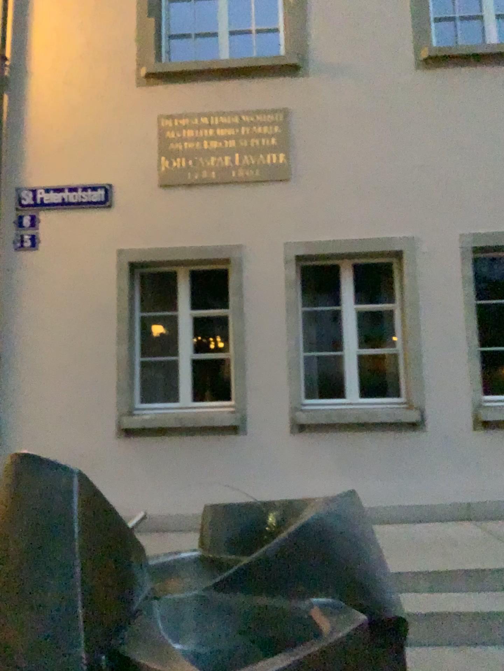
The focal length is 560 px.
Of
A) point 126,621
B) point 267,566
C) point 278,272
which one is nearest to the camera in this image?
point 126,621

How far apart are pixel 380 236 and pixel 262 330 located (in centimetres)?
127

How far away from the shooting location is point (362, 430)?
457 cm

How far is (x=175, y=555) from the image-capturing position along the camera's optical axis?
2.00 meters

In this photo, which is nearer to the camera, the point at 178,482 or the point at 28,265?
the point at 178,482

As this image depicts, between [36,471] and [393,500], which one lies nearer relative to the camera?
[36,471]

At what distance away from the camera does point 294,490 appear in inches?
179

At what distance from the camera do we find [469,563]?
3285 millimetres

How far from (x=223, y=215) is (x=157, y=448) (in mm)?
2059

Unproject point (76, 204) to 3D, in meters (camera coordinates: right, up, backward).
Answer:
(-1.55, 1.10, -4.98)

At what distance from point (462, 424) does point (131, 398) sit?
275 centimetres

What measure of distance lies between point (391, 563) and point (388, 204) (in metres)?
2.87

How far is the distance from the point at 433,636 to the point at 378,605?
170cm

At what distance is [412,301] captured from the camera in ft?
15.3

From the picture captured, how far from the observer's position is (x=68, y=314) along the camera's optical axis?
4.84 m

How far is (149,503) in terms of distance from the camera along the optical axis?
14.9 ft

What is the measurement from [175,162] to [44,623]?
4.29 metres

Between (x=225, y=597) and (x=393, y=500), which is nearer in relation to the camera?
(x=225, y=597)

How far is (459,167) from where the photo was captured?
190 inches

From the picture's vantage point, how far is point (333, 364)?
4.84m

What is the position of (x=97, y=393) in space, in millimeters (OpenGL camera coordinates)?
(-1296, -548, -4734)

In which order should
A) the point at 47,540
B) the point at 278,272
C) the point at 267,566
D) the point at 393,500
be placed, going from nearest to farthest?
the point at 47,540, the point at 267,566, the point at 393,500, the point at 278,272

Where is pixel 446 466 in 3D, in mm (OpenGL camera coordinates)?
(1557, -1104, -4477)
